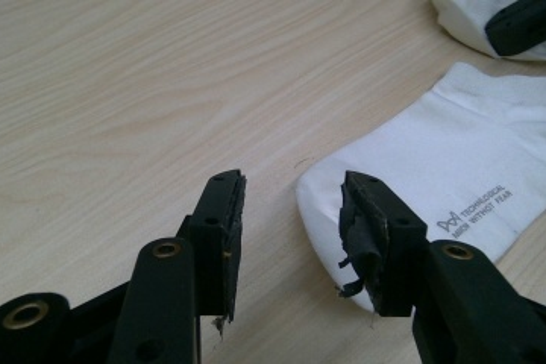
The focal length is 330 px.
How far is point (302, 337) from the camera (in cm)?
12.7
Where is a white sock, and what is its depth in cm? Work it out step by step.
Position in the image: (478, 155)
Edge pixels: (399, 114), (500, 256)
Apparent span = sqrt((500 - 399)**2 + (256 - 114)**2) = 174 px
Actual span ~ 8.7 cm
Depth = focal length * actual span / apparent span = 330 * 8.7 / 174 = 16.5 cm
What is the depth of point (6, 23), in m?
0.224
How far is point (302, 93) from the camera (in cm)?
19.4
